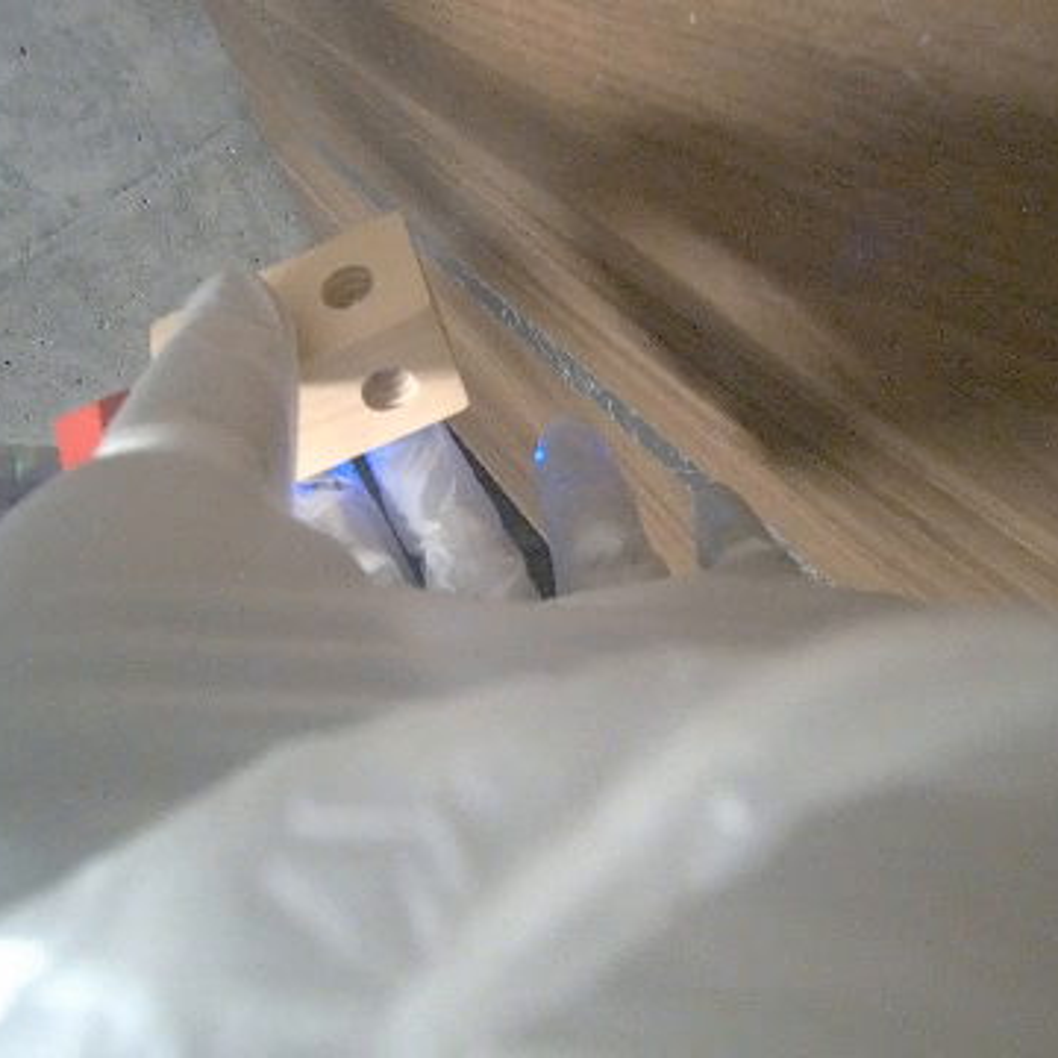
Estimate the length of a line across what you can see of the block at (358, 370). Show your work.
Actual size ≈ 3.9 cm
Edges: (317, 247), (383, 441)
Size in pixels = √((383 - 317)² + (441 - 247)²) = 205 px
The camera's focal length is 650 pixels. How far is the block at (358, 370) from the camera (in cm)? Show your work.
Depth = focal length × actual size / size in pixels = 650 × 3.9 / 205 = 12.4 cm
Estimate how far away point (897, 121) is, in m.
0.12
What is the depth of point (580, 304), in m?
0.27
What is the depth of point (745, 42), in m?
0.14
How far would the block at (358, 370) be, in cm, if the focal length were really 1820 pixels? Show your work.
Depth = focal length × actual size / size in pixels = 1820 × 3.9 / 205 = 34.6 cm
